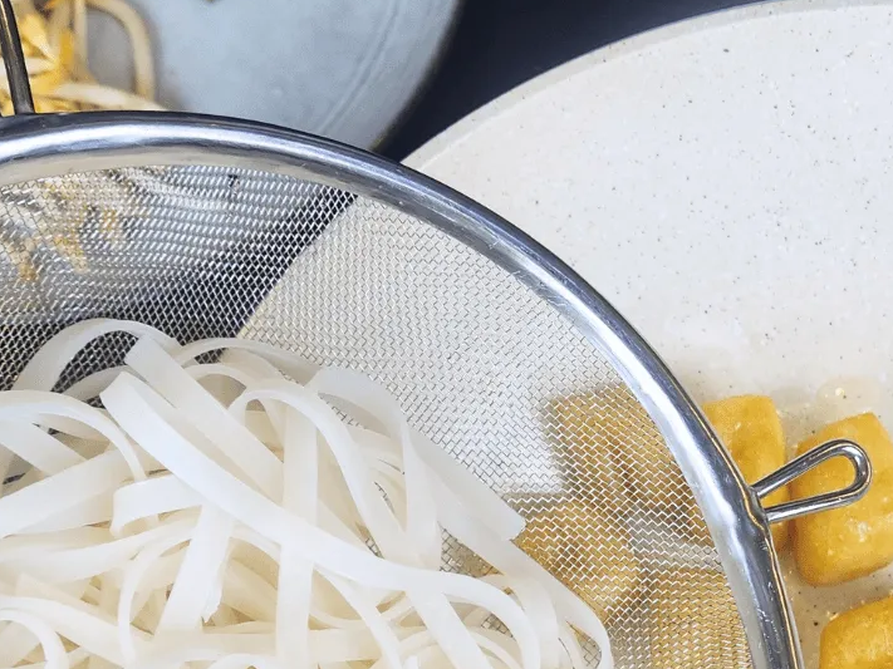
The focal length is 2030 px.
| measured distance the surface at x=790, y=42 to the golden tofu cube located at x=855, y=520 | 9.1 cm |
| the golden tofu cube located at x=855, y=520 camera depth | 38.3 cm |
| distance from camera to the surface at x=392, y=520 | 36.6 cm |
| camera depth of the surface at x=790, y=42 | 38.2 cm |
| dist the surface at x=392, y=520 to the surface at x=509, y=492 | 3.2 cm |
| the surface at x=509, y=492 camera depth | 39.0 cm |
